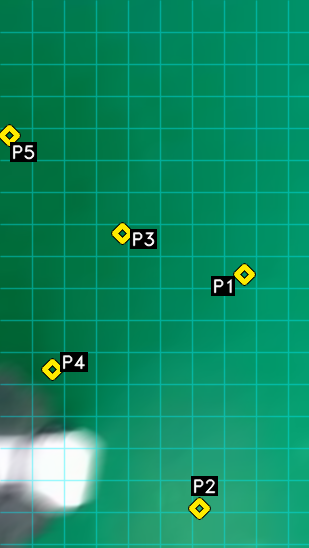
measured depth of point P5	11.4 centimetres.
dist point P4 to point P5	3.7 centimetres.
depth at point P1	11.3 centimetres.
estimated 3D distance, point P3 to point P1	2.0 centimetres.
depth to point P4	11.3 centimetres.
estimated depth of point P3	11.3 centimetres.
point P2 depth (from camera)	11.3 centimetres.
